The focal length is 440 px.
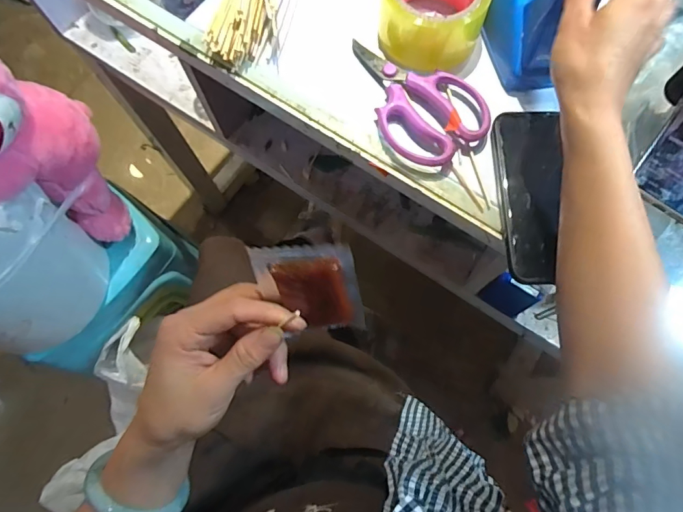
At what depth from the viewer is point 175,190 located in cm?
121.8

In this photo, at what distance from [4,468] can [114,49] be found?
101.1cm

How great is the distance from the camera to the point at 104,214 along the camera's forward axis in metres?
0.652

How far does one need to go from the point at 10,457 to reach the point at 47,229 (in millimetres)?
835

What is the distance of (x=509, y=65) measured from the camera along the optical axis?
40.4 cm

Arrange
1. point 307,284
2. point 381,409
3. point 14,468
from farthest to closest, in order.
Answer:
point 14,468 → point 381,409 → point 307,284

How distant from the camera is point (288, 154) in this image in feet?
1.938

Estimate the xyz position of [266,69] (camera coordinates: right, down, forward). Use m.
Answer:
(-0.072, -0.180, 0.432)

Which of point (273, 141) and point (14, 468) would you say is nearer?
point (273, 141)

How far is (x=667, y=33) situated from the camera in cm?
45.6

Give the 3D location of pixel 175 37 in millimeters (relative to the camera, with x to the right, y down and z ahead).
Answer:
(-162, -216, 446)

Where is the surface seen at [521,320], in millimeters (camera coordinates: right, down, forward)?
(216, 77, 514)

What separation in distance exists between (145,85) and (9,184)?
226 mm

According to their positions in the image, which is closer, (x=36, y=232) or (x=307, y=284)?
(x=307, y=284)

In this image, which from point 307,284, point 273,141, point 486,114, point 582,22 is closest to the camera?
point 307,284

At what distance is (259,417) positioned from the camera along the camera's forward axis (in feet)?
1.637

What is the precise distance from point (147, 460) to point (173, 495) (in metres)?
0.060

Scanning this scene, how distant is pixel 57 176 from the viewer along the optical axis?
0.547 m

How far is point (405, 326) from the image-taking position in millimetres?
1075

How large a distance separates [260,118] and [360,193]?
0.177 m

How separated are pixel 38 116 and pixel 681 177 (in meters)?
0.643

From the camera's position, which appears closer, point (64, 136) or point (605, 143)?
point (605, 143)

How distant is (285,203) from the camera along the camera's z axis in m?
1.289
